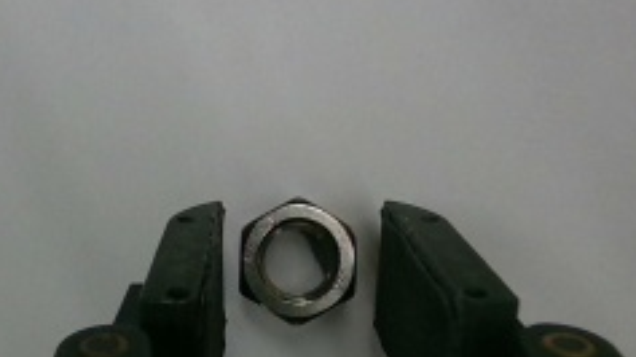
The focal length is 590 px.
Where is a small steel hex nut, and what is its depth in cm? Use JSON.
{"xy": [299, 218], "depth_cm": 11.0}
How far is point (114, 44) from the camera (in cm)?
12.3
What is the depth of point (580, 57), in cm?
11.8
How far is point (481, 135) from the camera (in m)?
0.118
